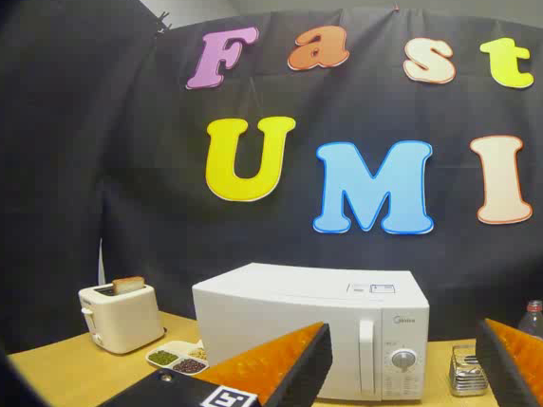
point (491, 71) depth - 750 millimeters
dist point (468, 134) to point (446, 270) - 466 millimeters
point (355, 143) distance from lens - 883 millimeters
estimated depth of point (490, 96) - 734 millimeters
